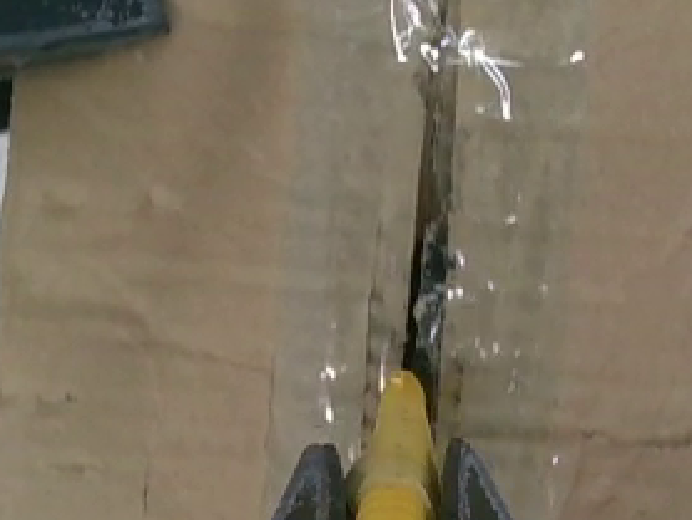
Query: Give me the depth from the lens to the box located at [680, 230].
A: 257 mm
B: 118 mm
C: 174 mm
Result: C
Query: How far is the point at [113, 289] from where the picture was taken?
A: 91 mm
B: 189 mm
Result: B
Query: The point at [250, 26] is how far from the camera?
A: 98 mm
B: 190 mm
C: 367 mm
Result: B
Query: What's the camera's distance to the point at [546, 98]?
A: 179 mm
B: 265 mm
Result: A
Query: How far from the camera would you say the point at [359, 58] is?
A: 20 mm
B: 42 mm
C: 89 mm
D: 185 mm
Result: D
